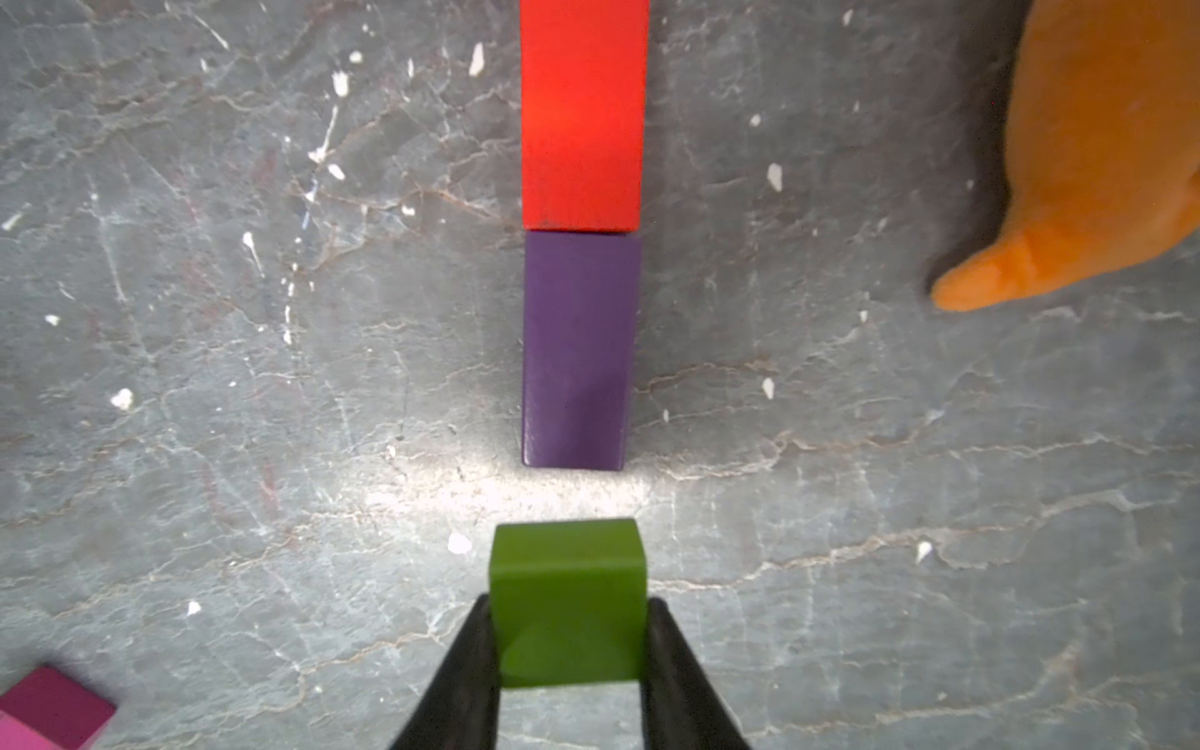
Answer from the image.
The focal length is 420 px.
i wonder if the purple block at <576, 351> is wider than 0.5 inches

Yep

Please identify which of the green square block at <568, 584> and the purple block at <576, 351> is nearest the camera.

The green square block

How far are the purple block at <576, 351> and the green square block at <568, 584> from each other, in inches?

2.1 inches

